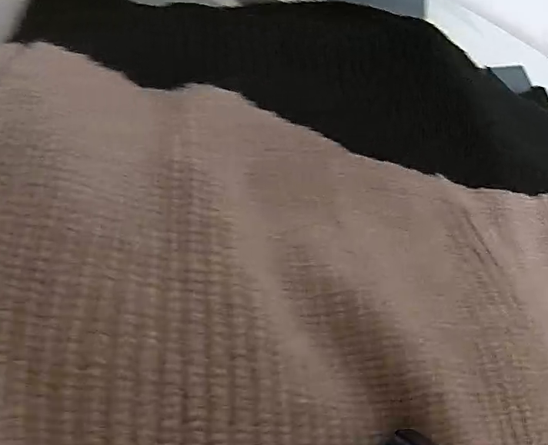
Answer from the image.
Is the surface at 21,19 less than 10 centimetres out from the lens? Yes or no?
no

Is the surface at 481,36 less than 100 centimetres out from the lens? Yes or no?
yes

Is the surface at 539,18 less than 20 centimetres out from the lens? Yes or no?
no

